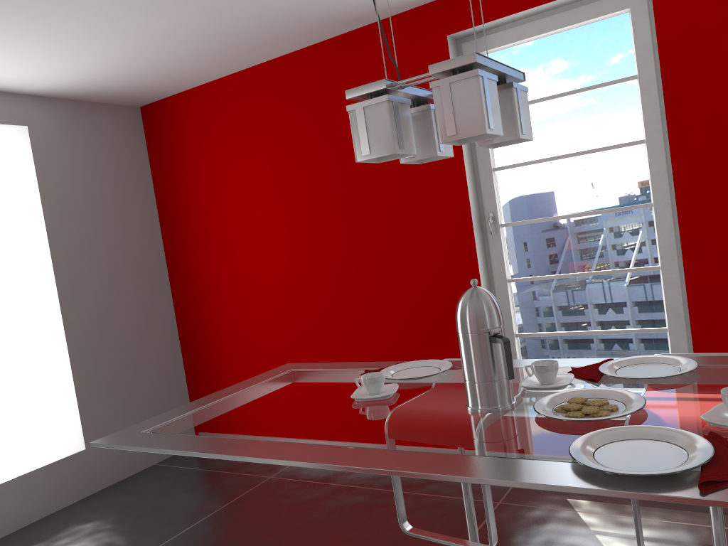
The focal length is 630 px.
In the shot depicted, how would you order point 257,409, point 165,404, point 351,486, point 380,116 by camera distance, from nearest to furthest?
point 380,116, point 257,409, point 351,486, point 165,404

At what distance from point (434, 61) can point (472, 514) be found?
2.32 meters

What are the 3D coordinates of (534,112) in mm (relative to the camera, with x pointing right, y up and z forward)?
(895, 842, 3312)

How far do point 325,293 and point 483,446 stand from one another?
291cm

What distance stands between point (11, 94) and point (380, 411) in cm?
358

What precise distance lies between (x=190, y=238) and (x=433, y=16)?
2.34 m

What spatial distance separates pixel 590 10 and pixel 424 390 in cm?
237

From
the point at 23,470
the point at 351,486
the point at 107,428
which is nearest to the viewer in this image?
the point at 351,486

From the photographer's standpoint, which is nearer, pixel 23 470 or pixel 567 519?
pixel 567 519

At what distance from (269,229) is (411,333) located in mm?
1212

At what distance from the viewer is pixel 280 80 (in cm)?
400

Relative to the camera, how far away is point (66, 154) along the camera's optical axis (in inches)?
165

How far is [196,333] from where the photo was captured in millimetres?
4717

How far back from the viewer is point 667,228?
9.95 feet

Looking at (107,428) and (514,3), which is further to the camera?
(107,428)

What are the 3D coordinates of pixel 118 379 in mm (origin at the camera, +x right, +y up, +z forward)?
(-1696, -734, 4354)

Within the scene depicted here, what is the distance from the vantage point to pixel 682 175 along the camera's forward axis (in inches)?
113

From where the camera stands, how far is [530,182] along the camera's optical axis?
3373 millimetres

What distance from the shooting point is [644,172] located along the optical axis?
3.07 m

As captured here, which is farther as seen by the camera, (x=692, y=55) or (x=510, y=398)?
(x=692, y=55)

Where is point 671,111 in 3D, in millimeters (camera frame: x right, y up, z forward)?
(1397, 735, 2865)

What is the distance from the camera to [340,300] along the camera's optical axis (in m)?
3.98

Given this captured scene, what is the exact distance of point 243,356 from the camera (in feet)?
14.7
